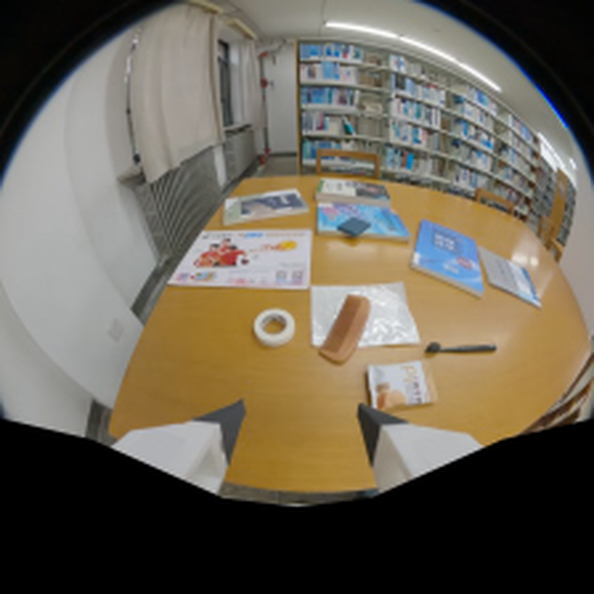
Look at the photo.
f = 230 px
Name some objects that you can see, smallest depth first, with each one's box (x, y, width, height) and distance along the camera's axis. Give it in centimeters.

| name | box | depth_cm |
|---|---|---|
| white tape roll | [255, 310, 39, 37] | 36.9 |
| brown wooden comb | [318, 294, 53, 69] | 38.0 |
| clear plastic bag | [310, 284, 109, 63] | 38.8 |
| blue book | [411, 220, 72, 77] | 52.0 |
| white printed poster | [170, 231, 143, 58] | 53.3 |
| blue book | [318, 202, 93, 39] | 62.0 |
| magazine | [223, 188, 85, 37] | 69.0 |
| wooden chair | [316, 148, 66, 30] | 109.5 |

